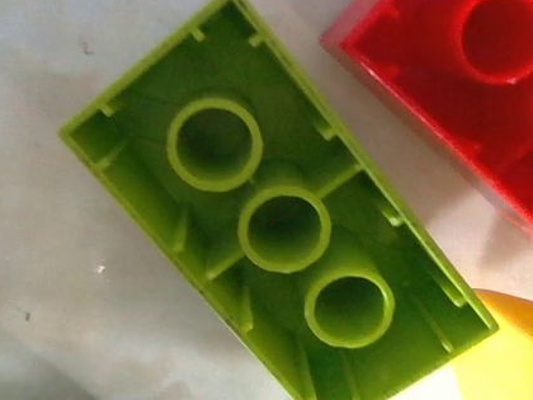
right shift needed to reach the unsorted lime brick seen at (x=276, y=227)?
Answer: Yes.
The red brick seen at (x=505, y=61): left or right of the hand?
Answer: Right.
